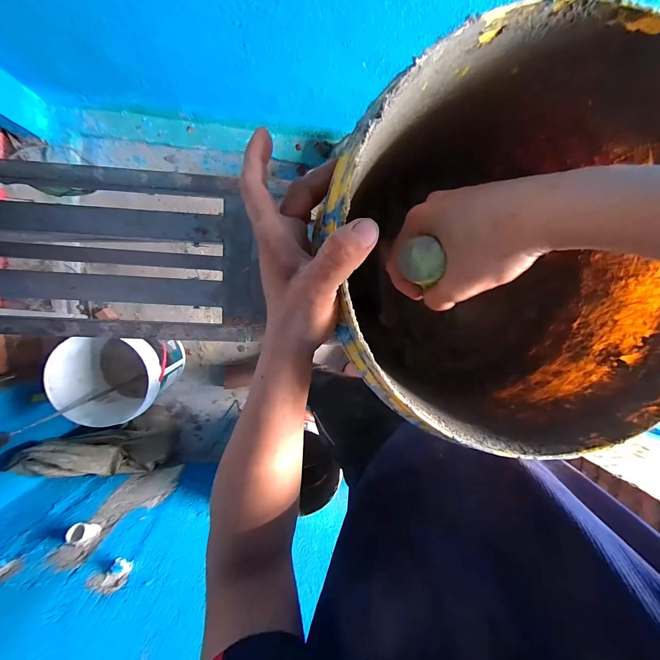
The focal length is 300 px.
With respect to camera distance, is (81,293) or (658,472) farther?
(658,472)

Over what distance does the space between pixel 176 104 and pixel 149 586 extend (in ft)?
4.985

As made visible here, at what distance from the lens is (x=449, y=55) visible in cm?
20.4

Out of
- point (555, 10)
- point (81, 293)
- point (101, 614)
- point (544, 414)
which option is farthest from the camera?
point (101, 614)

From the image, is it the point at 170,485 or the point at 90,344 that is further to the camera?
the point at 170,485

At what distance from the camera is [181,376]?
124.1 centimetres

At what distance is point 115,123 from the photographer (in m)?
1.153

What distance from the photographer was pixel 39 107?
3.558 ft

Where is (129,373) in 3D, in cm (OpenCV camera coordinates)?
(-74.7, 16.0, 111.4)

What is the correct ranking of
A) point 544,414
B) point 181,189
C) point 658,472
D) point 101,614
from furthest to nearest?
point 658,472 > point 101,614 > point 181,189 > point 544,414

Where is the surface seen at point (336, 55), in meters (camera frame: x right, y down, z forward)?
(0.018, -0.758, 0.826)

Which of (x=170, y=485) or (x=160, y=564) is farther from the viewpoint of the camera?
(x=170, y=485)

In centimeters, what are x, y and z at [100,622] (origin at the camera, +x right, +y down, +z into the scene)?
(-49.3, 63.0, 64.5)

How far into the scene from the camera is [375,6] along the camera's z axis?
2.154 ft

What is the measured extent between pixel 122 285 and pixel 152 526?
31.56 inches

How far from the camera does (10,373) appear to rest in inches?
33.71

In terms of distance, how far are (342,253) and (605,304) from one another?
31.9 cm

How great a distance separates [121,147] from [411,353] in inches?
57.38

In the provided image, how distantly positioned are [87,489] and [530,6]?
1455 mm

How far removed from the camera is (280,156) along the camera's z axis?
1222mm

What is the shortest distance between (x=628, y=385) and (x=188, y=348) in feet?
4.288

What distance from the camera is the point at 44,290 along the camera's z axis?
548 mm

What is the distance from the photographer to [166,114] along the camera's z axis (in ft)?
3.756
